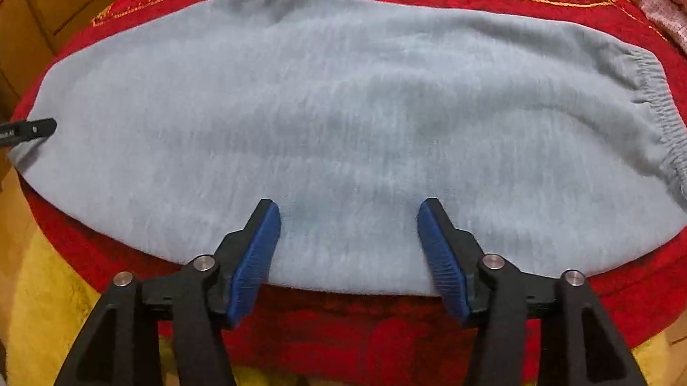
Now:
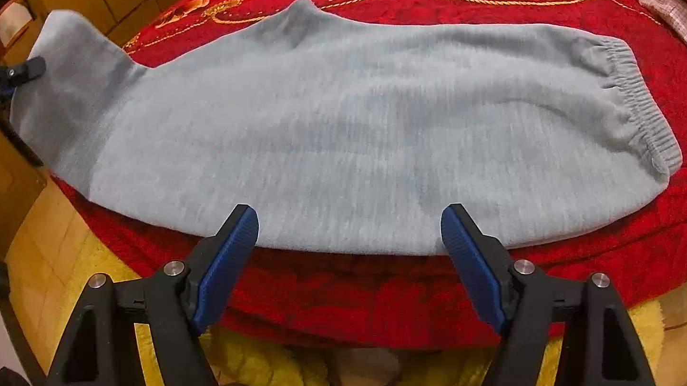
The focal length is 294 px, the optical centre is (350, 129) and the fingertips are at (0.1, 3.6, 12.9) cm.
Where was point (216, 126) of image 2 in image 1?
[176, 113]
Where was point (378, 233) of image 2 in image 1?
[382, 269]
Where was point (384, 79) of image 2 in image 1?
[389, 67]
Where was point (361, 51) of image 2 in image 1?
[359, 31]
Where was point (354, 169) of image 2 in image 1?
[351, 184]
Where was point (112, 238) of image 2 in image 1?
[59, 239]
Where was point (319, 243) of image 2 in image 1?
[305, 278]
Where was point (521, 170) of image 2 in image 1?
[553, 194]
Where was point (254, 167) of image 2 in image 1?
[220, 172]
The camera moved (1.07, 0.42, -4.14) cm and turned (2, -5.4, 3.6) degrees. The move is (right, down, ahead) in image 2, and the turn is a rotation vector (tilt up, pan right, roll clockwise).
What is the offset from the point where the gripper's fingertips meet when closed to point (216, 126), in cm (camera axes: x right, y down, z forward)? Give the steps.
Match in image 1: (176, 113)
Lens distortion: too large to triangulate
Depth: about 20.8 cm
Right of the camera: about -10.3 cm
Down from the camera: about -0.2 cm
From the fingertips = (right, down, depth) - fingertips = (-10.3, -0.2, 20.8) - (0.1, 3.6, 12.9) = (-10.4, -3.8, 7.9) cm
If I closed now, would that point be between the fingertips? no
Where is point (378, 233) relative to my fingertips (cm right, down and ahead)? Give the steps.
Match in image 1: (382, 269)
Lens distortion: too large to triangulate
Depth: about 13.7 cm
Right of the camera: about 1.3 cm
Down from the camera: about 5.1 cm
From the fingertips = (right, down, depth) - fingertips = (1.3, 5.1, 13.7) - (0.1, 3.6, 12.9) = (1.2, 1.5, 0.8) cm
If I closed now, would that point be between the fingertips? maybe
